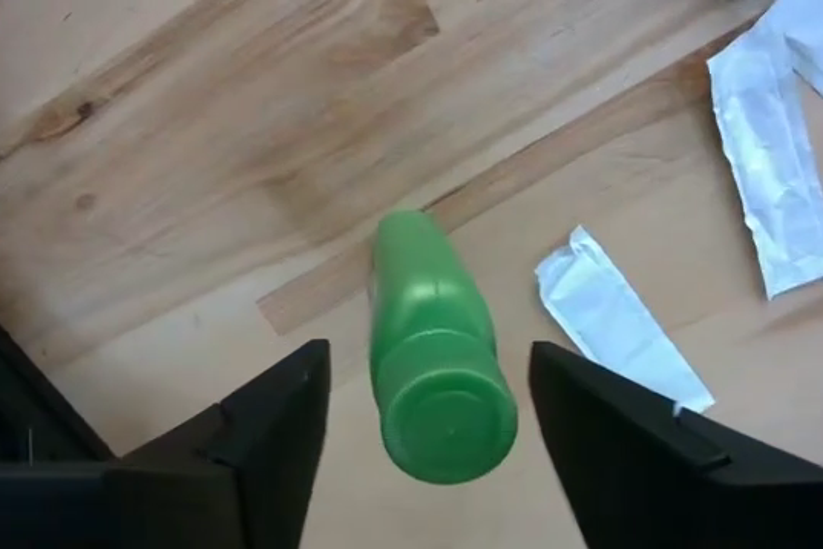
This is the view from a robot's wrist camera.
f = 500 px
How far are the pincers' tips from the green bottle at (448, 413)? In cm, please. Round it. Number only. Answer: 3
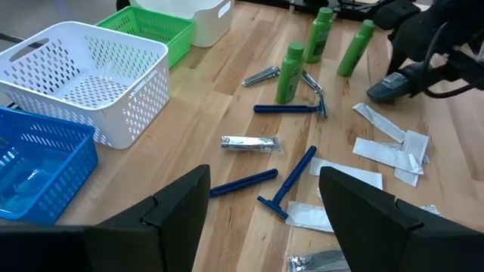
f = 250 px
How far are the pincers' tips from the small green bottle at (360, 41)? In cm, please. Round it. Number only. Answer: 39
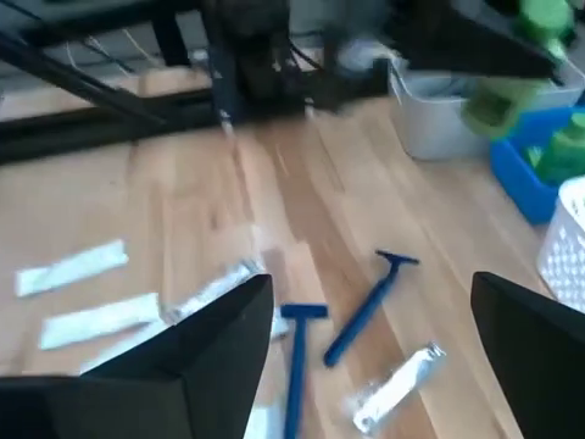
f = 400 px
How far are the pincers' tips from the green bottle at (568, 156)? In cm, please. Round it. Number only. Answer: 31
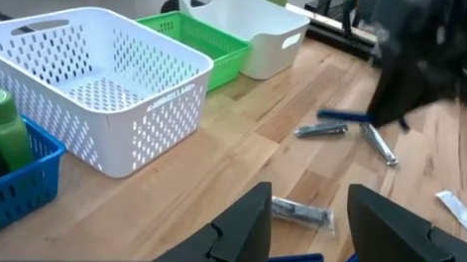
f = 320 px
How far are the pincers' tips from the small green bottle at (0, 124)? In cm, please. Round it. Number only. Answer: 23
